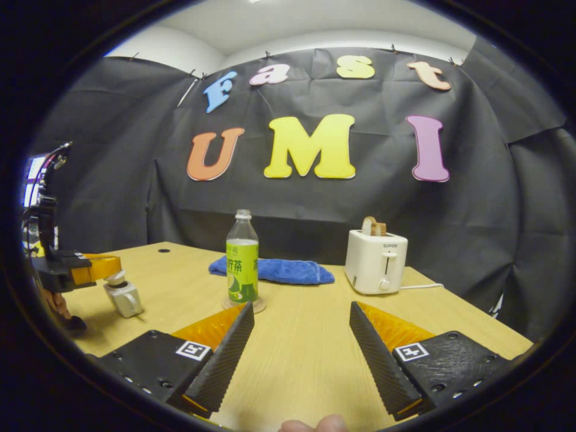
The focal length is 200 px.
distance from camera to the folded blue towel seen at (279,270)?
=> It's roughly 56.2 cm from the lens.
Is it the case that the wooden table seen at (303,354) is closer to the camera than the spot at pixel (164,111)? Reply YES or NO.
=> YES
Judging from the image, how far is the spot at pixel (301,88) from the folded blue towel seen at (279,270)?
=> It comes to 92.0 cm.
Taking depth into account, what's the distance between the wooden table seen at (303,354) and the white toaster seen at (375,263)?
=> About 28.2 cm, straight-line.
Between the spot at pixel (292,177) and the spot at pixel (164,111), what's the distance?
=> I get 113.8 cm.
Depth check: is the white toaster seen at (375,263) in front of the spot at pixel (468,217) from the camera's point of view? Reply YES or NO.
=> YES
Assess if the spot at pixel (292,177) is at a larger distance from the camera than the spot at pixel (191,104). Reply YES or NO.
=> NO
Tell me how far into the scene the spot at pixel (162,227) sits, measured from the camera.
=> Depth: 93.3 cm.
